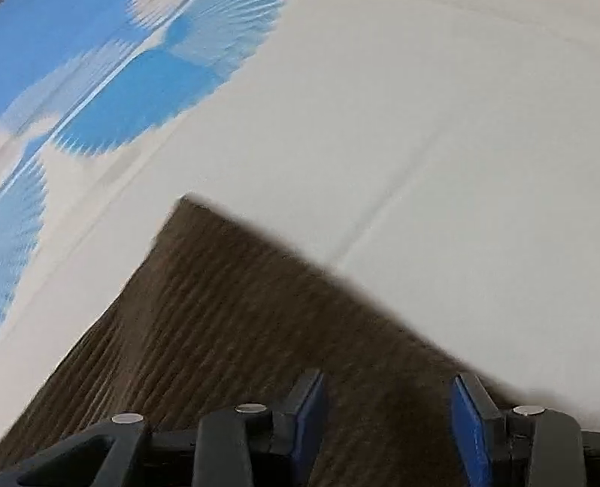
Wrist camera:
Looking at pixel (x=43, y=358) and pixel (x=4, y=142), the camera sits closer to pixel (x=43, y=358).
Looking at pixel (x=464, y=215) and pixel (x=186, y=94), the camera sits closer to pixel (x=464, y=215).
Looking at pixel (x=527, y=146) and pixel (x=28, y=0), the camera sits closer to pixel (x=527, y=146).
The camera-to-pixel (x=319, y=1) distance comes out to 44.4 cm.
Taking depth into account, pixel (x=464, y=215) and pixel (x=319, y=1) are 26.2 cm apart.
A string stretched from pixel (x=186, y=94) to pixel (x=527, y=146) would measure 27.3 cm.
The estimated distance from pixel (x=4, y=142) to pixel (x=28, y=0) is 46.3 cm.
